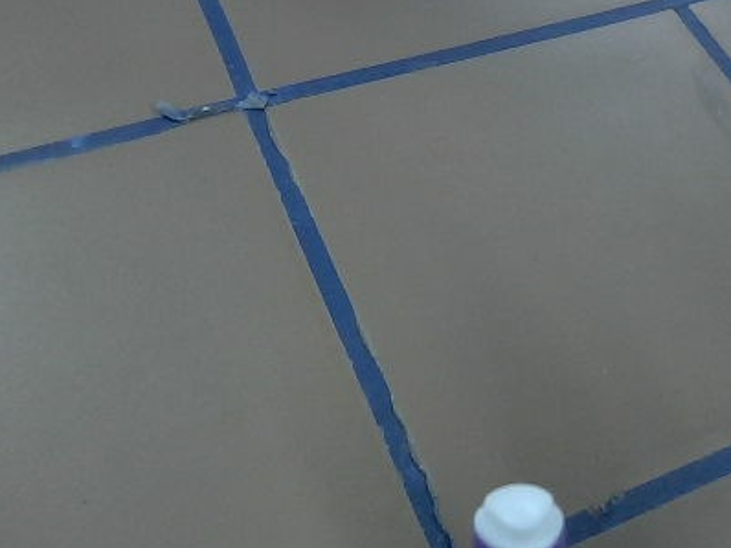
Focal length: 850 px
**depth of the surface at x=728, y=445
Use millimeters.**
About 320 millimeters from the camera.

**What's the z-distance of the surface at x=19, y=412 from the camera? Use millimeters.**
Roughly 323 millimeters from the viewpoint.

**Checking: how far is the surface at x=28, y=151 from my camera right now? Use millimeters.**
391 millimeters, roughly.

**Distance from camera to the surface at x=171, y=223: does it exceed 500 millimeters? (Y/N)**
N

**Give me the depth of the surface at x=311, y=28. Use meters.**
About 0.440 meters from the camera.

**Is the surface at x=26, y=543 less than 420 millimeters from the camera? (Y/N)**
Y

